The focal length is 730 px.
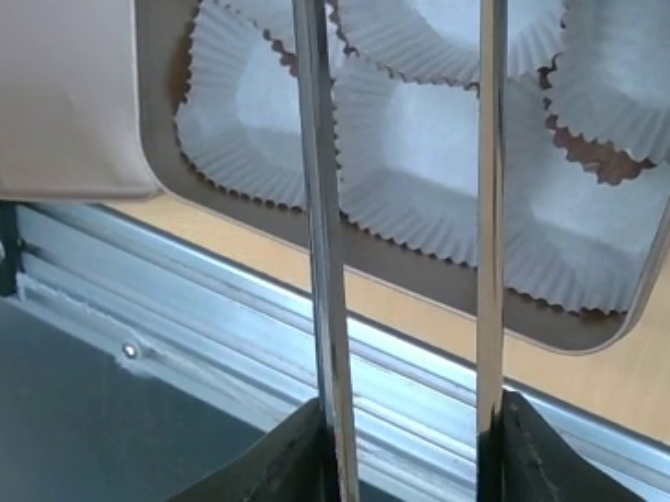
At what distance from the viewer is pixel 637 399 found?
0.27 m

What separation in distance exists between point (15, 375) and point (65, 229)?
130mm

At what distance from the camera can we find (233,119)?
0.986ft

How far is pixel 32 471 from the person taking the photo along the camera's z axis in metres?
0.52

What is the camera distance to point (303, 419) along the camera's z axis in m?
0.12

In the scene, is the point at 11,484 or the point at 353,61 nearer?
the point at 353,61

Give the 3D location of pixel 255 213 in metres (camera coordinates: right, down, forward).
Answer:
(-0.030, -0.014, 0.290)

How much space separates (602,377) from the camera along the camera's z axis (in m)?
0.27

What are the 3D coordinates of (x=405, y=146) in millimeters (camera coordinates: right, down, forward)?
(25, -37, 264)

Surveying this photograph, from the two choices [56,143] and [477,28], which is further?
[56,143]

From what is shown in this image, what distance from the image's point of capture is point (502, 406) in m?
0.13

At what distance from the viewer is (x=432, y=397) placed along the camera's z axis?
0.32m

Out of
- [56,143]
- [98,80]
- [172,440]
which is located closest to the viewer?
[98,80]

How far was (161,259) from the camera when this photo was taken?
0.38 m

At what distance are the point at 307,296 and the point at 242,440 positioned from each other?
0.10m

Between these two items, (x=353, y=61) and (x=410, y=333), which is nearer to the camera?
(x=353, y=61)

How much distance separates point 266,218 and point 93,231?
14.7 cm

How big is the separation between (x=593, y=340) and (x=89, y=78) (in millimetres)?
253

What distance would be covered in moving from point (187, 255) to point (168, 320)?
0.142ft

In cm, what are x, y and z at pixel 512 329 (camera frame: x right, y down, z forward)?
(6.2, 2.7, 24.7)

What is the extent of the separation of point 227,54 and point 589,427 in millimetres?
202

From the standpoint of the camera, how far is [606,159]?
0.743 feet

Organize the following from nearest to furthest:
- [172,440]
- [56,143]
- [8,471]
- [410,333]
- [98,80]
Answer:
1. [410,333]
2. [98,80]
3. [56,143]
4. [172,440]
5. [8,471]
